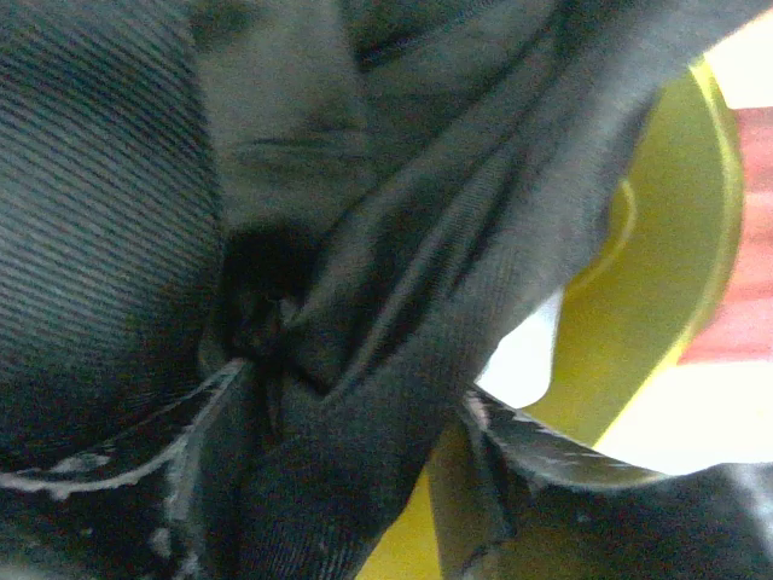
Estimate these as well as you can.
Tell me which way, left or right, the TCP should go for the black garment at pixel (30, 259). Answer in a sentence. From the hand's current position, the black garment at pixel (30, 259) is to the left.
